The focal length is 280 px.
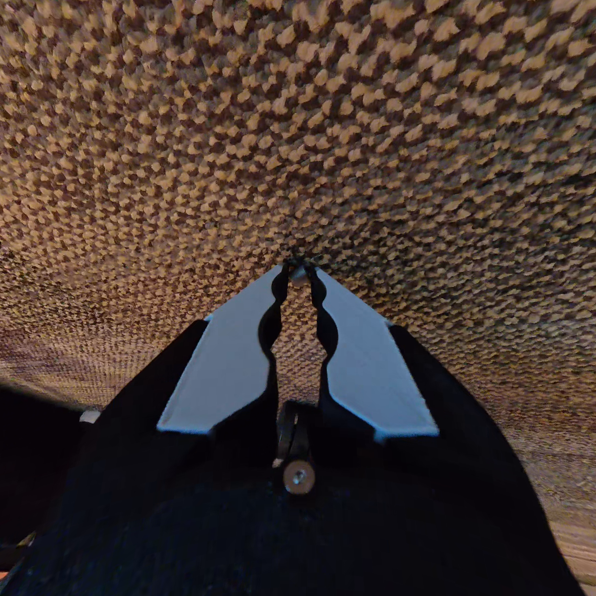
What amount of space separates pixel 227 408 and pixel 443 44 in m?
0.112

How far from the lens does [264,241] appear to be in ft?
0.450

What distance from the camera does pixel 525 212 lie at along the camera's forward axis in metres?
0.104

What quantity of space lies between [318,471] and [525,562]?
33mm

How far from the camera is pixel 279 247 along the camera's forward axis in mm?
138

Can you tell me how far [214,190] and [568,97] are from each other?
0.400 feet

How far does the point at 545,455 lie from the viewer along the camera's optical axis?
25.4 centimetres

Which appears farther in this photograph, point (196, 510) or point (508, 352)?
point (508, 352)

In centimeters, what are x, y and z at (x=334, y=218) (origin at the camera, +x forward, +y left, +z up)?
(12.1, -1.6, 3.5)

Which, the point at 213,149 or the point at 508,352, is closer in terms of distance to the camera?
the point at 213,149

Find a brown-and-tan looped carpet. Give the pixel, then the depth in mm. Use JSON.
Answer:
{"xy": [292, 110], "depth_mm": 95}

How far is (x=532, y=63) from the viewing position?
0.075m

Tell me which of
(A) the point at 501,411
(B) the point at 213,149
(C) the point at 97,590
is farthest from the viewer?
(A) the point at 501,411

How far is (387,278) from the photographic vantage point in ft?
0.456

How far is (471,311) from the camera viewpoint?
14.4 centimetres

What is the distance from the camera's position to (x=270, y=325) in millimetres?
100

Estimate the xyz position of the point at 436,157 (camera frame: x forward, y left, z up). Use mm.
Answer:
(96, -48, 49)

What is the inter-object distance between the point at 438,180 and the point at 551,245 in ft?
0.183
